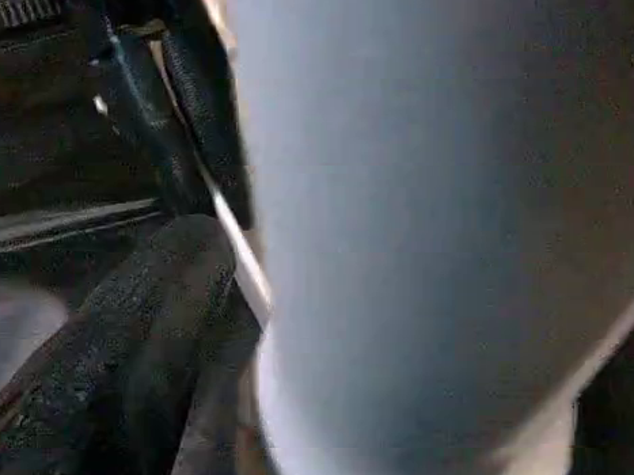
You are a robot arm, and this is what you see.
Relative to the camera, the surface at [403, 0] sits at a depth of 1.5 inches.
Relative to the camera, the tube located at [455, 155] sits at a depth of 1.8 inches.
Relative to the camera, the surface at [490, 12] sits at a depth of 1.5 inches.
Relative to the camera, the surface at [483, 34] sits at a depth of 1.5 inches.
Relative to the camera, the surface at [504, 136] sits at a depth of 1.7 inches.
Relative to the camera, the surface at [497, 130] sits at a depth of 1.7 inches.
